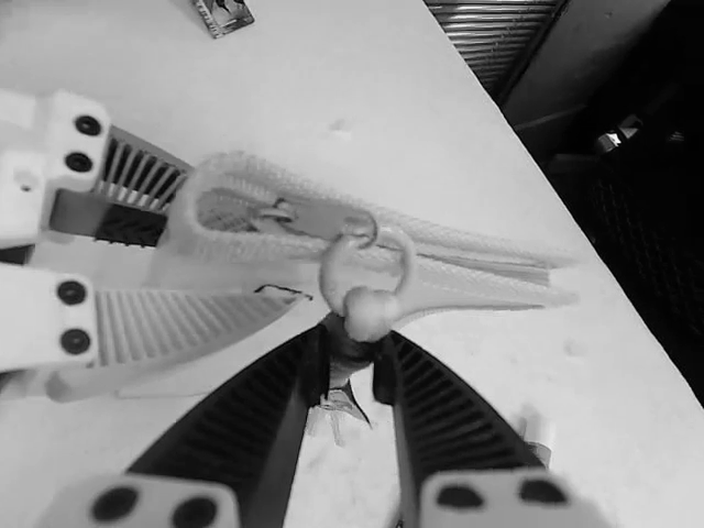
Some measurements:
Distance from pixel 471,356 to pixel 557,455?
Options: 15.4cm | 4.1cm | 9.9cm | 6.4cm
9.9cm

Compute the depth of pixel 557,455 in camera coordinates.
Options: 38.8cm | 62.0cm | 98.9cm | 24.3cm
38.8cm

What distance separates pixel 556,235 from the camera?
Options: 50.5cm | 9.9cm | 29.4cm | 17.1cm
50.5cm

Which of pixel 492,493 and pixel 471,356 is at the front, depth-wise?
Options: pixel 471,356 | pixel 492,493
pixel 492,493

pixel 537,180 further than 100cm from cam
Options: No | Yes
No

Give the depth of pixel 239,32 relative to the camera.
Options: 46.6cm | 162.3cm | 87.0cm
46.6cm

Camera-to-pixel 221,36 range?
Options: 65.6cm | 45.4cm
45.4cm

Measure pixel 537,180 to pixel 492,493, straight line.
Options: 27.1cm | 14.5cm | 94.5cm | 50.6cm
50.6cm

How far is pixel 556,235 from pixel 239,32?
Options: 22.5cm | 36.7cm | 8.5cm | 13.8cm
36.7cm

